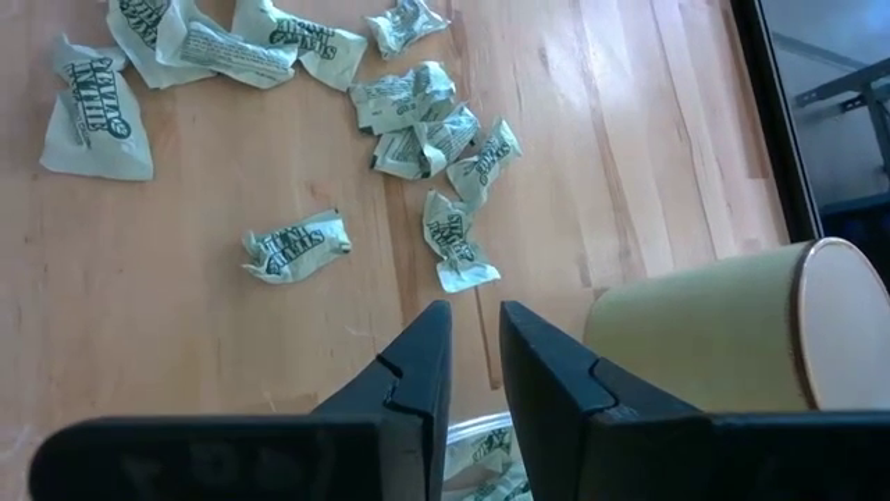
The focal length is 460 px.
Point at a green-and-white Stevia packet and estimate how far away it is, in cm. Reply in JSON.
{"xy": [465, 270], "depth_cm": 22.8}
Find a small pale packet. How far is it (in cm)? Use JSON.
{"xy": [98, 138], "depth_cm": 16.2}
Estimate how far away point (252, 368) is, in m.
0.181
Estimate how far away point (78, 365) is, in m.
0.154
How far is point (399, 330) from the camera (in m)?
0.215
